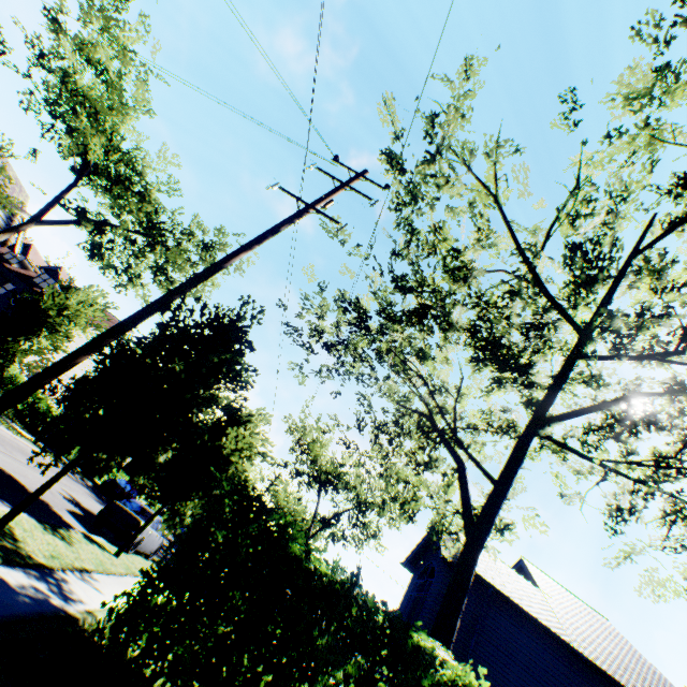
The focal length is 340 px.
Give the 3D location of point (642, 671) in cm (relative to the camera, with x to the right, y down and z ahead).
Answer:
(1448, 1589, 1664)

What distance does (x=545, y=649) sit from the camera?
1458cm

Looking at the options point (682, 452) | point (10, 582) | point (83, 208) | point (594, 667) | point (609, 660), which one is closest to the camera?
point (10, 582)

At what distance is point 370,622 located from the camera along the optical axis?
6.21 metres

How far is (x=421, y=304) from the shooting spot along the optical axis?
398 inches

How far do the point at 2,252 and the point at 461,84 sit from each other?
51.1 m

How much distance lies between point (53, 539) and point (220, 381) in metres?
5.46

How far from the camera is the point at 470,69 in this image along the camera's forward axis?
8.66 meters

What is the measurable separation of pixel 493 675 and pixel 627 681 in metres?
6.41

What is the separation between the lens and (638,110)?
7.11 m

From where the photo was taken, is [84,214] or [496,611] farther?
[84,214]

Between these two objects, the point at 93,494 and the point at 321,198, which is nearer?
the point at 321,198

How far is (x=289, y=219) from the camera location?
8.73 m

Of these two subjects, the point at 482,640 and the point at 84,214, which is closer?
the point at 482,640

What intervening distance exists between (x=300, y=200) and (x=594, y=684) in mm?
21979

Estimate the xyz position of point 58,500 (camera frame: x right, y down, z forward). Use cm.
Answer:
(-1082, 597, 1304)

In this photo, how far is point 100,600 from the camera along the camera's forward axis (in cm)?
733

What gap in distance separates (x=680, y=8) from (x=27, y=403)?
1466 inches

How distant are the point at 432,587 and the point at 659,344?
1445 cm

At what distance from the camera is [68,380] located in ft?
123

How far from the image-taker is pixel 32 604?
514 centimetres

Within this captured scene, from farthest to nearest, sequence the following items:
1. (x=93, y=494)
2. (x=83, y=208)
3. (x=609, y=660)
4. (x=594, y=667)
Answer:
(x=93, y=494), (x=83, y=208), (x=609, y=660), (x=594, y=667)

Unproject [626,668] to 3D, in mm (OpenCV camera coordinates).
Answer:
(13059, 14992, 15859)
